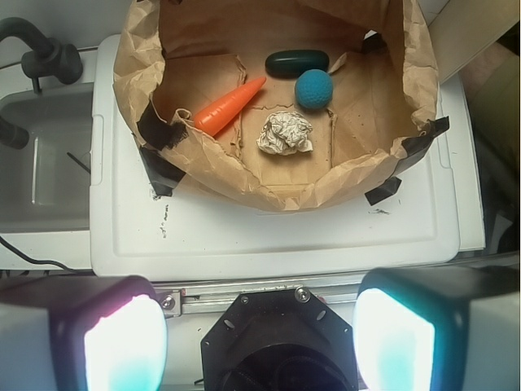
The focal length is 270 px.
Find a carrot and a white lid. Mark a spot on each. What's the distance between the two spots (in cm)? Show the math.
Carrot: at (229, 107), depth ≈ 27.5 cm
White lid: at (269, 236), depth ≈ 28.0 cm
Gap in the image plane ≈ 13.9 cm
Depth gap = 28.0 - 27.5 = 0.5 cm
Total distance = sqrt(gap in the image plane^2 + depth gap^2) = sqrt(13.9^2 + 0.5^2) = 13.9 cm
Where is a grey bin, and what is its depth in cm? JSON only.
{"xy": [41, 162], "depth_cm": 37.2}
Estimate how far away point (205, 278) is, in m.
0.277
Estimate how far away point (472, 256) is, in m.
0.282
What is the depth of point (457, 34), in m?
0.250
